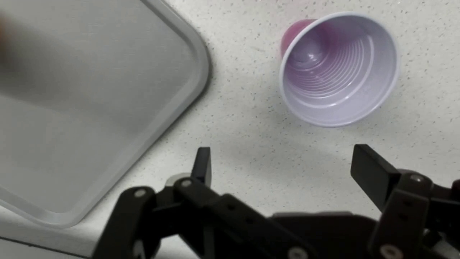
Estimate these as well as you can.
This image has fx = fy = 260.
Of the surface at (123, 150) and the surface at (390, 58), the surface at (123, 150) is lower.
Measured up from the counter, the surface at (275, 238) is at 266 millimeters.
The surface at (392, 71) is 112 millimeters above the counter.
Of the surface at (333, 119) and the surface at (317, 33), the surface at (317, 33) is lower.
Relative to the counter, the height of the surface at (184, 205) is 238 millimeters.
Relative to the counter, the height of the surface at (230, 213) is 254 millimeters.
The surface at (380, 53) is 95 millimeters above the counter.
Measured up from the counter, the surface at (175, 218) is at 239 millimeters.
